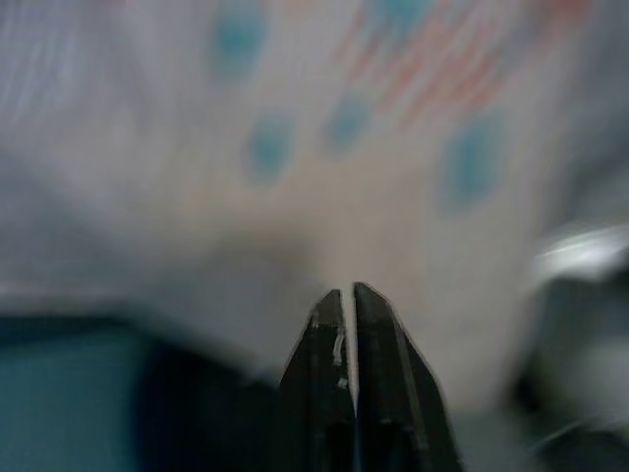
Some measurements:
Input: Tell me the distance from the viewpoint to the pillow @ (x=324, y=147).
1. 29.4 cm 2. 52.8 cm 3. 16.4 cm
Output: 3
Input: How far from the camera would you say the surface at (x=216, y=159) is?
1. 4.5 cm 2. 8.8 cm 3. 17.2 cm
Output: 3
Input: nearer the camera? the surface at (x=380, y=329) or the surface at (x=222, y=16)
1. the surface at (x=380, y=329) 2. the surface at (x=222, y=16)
Output: 1
Input: How much is the distance from the pillow @ (x=324, y=147) to the surface at (x=160, y=125)?
1. 7.6 cm 2. 1.7 cm 3. 0.8 cm 4. 3.6 cm
Output: 1
